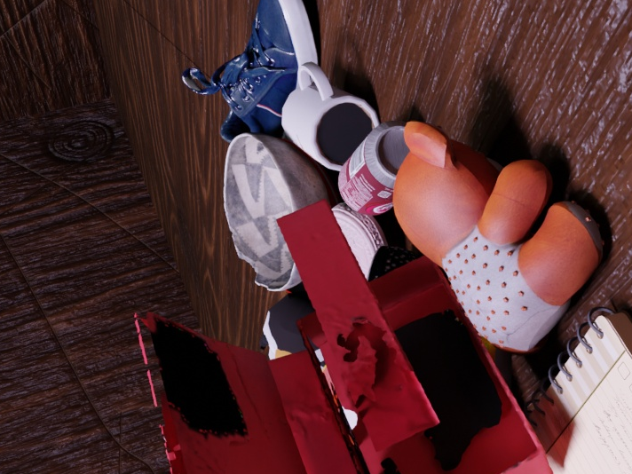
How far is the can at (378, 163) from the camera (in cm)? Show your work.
Endpoints: (392, 122), (364, 214)
True span ~ 9.0 cm
Span in pixels = sqrt((392 - 364)**2 + (214 - 122)**2) = 96 px
Focal length ~ 810 px
Depth = focal length * true span / span in pixels = 810 * 9.0 / 96 = 75.9 cm
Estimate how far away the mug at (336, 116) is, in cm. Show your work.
Endpoints: (299, 65), (378, 124)
True span ~ 10.0 cm
Span in pixels = sqrt((378 - 299)**2 + (124 - 65)**2) = 99 px
Depth = focal length * true span / span in pixels = 810 * 10.0 / 99 = 81.8 cm
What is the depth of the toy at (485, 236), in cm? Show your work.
Endpoints: (404, 125), (569, 303)
True span ~ 17.9 cm
Span in pixels = sqrt((569 - 404)**2 + (303 - 125)**2) = 243 px
Depth = focal length * true span / span in pixels = 810 * 17.9 / 243 = 59.7 cm
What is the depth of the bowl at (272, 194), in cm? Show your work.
Endpoints: (276, 138), (276, 291)
True span ~ 17.3 cm
Span in pixels = 291 - 138 = 153 px
Depth = focal length * true span / span in pixels = 810 * 17.3 / 153 = 91.6 cm
